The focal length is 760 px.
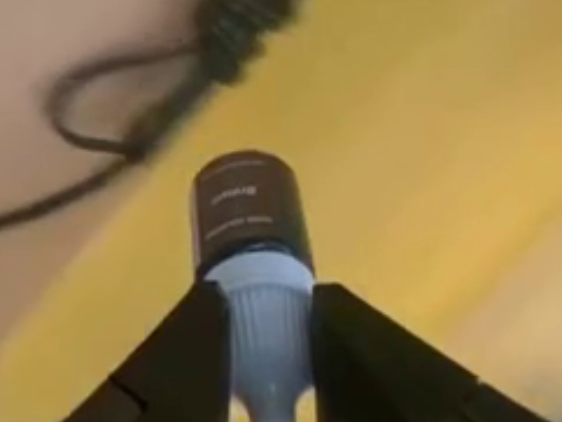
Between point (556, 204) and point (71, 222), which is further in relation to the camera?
point (556, 204)

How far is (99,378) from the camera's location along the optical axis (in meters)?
0.256

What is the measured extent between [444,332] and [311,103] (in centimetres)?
14.6

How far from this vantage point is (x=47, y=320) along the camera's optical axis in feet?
0.757

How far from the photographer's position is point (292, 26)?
21.4 cm

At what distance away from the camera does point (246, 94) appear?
220 millimetres

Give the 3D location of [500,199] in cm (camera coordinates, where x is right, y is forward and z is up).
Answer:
(8.2, 30.2, 0.5)

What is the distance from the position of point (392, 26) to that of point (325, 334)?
0.160 m

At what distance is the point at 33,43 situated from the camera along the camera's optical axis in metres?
0.181

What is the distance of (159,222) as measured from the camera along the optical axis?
23.1 centimetres

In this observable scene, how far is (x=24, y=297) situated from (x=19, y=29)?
0.085 m

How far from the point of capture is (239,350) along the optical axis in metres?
0.097

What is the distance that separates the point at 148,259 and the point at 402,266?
107mm

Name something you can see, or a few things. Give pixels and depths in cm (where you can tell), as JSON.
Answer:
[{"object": "black cord", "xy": [134, 131]}, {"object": "dark cap", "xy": [248, 206], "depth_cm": 11.1}]

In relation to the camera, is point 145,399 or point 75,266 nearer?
point 145,399

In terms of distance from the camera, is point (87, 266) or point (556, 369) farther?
point (556, 369)

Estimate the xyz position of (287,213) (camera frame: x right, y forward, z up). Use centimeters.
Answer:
(0.1, 11.4, 0.0)

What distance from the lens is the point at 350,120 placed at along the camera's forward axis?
244 mm
